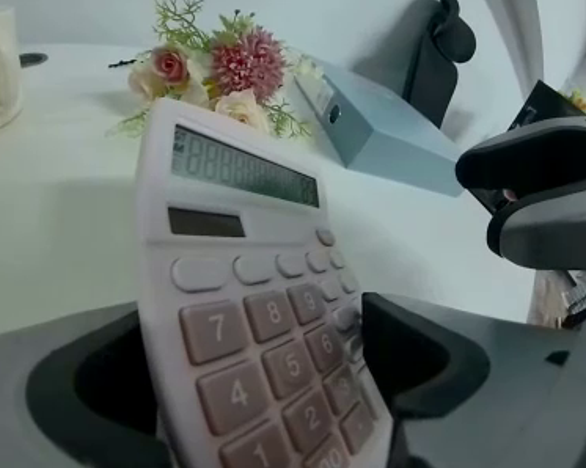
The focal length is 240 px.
[request] point 172,77 further from lens than point 398,274
[reply] No
[request] Roughly how much farther back than point 104,10 is point 415,7, in millimetres? No need to be exact. Just the number.
[reply] 269
[request] What's the camera's distance to point 343,98, in millimetres? No need to be exact. Just the number.
[reply] 272
[request] How far away does point 421,98 sit from the point where this was shot, in millimetres? No need to be exact. Just the number.
[reply] 594
[request] At what distance from the camera does point 104,168 appear, in millimetres? No need to be exact. Just the number.
[reply] 135
